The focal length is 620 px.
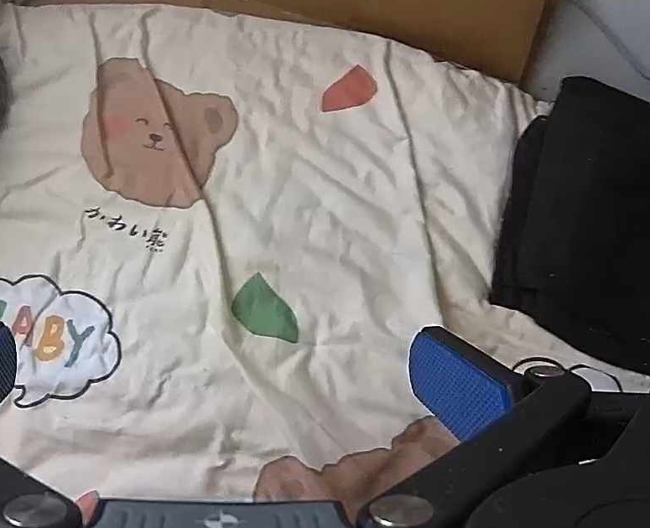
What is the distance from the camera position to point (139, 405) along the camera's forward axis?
57.1 cm

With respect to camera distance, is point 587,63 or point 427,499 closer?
point 427,499

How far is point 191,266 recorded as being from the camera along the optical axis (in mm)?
625

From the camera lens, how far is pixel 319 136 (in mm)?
693

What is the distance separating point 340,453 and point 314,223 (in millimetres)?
239

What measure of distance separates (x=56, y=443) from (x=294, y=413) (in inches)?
9.26

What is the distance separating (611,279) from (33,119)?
68.7 centimetres

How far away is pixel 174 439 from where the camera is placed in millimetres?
568

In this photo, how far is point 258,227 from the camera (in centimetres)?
64.5

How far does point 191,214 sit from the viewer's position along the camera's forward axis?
2.124ft

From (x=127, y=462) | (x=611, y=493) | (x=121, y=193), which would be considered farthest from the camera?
(x=121, y=193)

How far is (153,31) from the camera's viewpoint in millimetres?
745

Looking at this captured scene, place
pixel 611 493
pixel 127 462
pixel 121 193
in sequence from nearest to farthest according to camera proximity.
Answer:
pixel 611 493 < pixel 127 462 < pixel 121 193

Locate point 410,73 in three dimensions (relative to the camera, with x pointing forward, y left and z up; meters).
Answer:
(0.719, -0.107, 0.226)

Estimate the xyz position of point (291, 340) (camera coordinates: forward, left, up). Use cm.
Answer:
(60.5, 3.2, -7.5)

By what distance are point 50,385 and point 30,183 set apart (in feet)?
0.798

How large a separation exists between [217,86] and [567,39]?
1.403ft

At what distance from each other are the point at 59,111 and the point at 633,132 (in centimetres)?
69.1

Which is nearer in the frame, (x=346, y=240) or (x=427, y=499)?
(x=427, y=499)

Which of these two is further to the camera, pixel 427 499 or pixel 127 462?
pixel 127 462

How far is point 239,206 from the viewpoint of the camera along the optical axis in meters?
0.654

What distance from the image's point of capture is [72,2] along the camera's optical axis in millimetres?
786

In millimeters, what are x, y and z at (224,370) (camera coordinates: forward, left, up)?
(588, 95, -104)
